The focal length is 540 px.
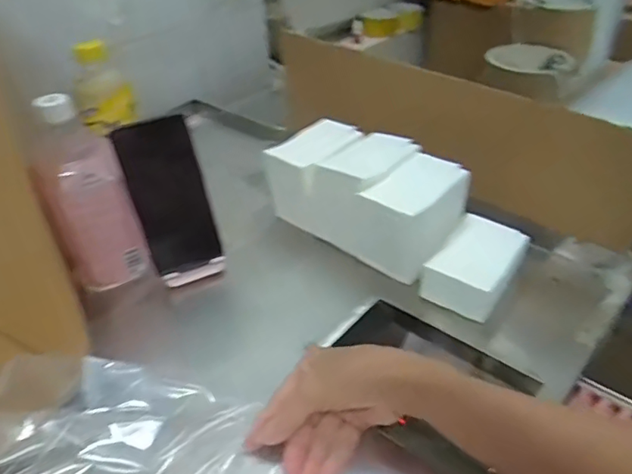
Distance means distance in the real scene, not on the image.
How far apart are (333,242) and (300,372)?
0.212 metres

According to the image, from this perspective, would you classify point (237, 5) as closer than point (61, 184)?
No

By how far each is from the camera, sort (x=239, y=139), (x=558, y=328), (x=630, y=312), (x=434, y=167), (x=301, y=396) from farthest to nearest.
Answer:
(x=239, y=139), (x=630, y=312), (x=434, y=167), (x=558, y=328), (x=301, y=396)

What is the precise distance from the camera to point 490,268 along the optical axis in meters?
0.591

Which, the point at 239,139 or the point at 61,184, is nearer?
the point at 61,184

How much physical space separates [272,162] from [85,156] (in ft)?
0.644

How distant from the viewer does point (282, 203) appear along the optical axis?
653mm

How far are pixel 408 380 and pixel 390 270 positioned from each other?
194 millimetres

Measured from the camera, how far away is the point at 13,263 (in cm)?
53.4

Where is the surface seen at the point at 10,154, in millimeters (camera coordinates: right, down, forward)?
(-282, -76, 504)

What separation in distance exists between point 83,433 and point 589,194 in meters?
0.545

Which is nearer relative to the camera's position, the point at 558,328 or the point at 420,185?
the point at 558,328

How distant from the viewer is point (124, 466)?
0.399 meters

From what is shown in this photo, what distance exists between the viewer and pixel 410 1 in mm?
1370

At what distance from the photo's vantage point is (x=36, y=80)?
0.707 metres

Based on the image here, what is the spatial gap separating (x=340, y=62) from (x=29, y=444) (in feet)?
1.810

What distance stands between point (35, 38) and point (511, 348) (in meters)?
0.675

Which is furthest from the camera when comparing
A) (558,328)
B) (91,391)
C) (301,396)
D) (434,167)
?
(434,167)

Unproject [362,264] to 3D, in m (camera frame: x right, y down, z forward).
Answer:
(0.051, 0.030, 0.590)

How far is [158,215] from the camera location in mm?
752

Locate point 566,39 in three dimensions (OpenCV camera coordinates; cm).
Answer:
(29.7, -23.3, 63.3)

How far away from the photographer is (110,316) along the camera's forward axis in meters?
0.600

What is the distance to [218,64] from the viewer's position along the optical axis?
909 mm
